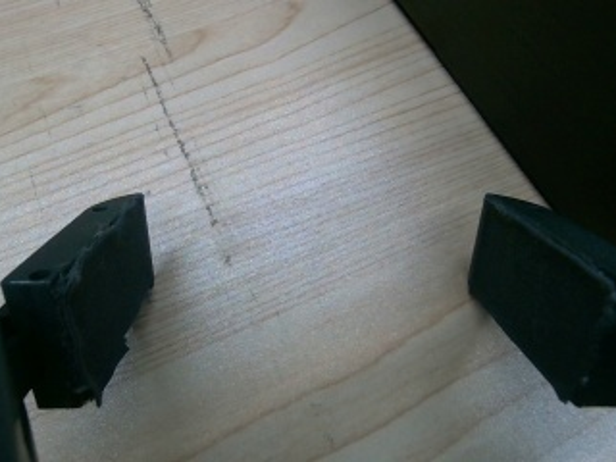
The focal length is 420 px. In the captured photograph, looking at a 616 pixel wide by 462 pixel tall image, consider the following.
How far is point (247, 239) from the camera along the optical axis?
10.7 cm

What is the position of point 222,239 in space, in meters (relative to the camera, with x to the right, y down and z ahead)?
(-0.022, 0.002, 0.107)

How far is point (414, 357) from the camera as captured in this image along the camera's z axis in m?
0.099

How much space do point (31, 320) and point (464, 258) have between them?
0.096m

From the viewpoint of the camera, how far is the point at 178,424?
0.088 meters

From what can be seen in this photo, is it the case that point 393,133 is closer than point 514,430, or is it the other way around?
point 514,430

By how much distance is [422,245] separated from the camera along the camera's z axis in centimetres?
11.1

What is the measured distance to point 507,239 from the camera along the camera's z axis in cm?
8.4

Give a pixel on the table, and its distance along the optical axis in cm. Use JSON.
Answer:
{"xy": [280, 145], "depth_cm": 12.0}

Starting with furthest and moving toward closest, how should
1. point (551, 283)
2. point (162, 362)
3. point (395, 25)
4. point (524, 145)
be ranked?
point (395, 25) → point (524, 145) → point (162, 362) → point (551, 283)

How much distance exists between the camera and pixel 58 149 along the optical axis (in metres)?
0.113

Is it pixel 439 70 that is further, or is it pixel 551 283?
pixel 439 70

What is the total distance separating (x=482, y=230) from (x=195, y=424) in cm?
7.4

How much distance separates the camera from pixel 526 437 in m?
0.093

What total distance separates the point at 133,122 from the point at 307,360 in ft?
0.272

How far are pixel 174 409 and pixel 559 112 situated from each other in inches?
4.40

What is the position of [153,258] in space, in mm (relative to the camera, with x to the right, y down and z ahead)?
(-39, 7, 103)

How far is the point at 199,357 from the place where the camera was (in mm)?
95
